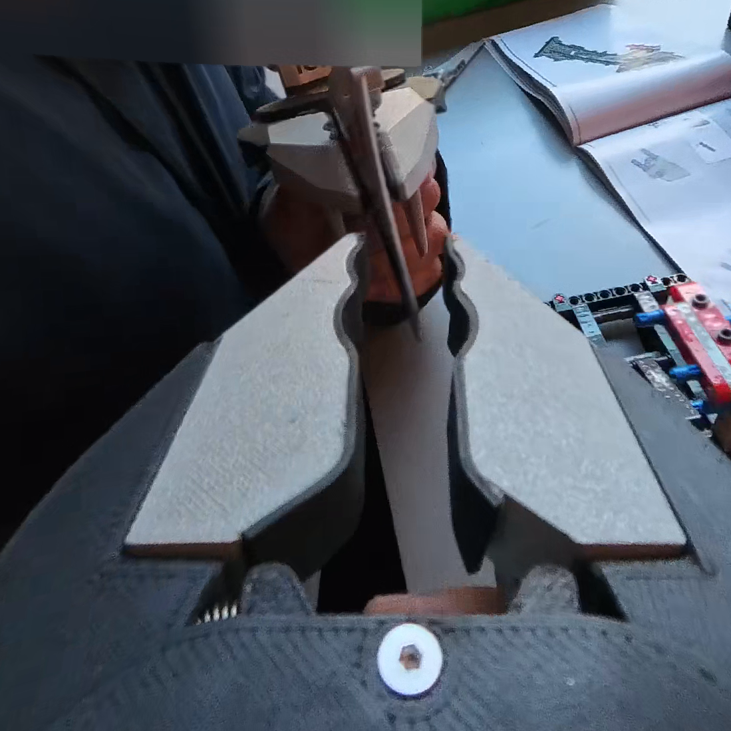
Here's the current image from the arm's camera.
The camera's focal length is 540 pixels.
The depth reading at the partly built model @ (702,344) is 6.4 inches.
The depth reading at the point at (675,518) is 2.6 inches.
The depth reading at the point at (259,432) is 3.2 inches.
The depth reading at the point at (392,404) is 11.2 inches.
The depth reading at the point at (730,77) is 13.2 inches.
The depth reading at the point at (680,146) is 12.6 inches.
